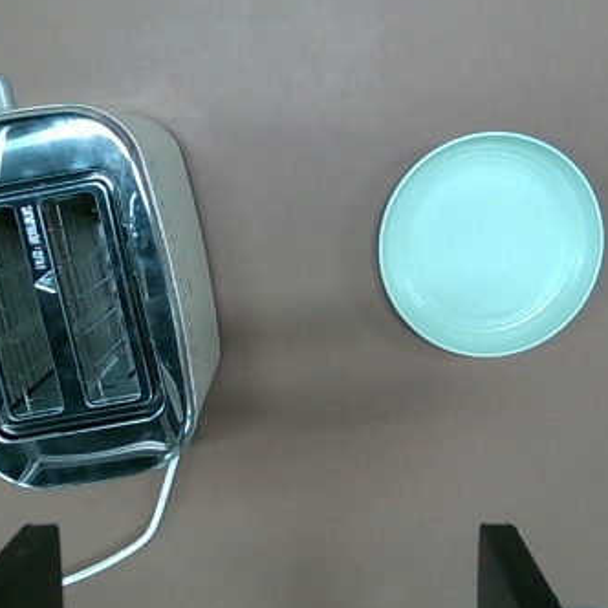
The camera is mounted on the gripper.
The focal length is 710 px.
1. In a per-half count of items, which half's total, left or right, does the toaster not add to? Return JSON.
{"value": "right"}
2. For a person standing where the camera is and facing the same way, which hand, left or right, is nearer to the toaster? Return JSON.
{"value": "left"}
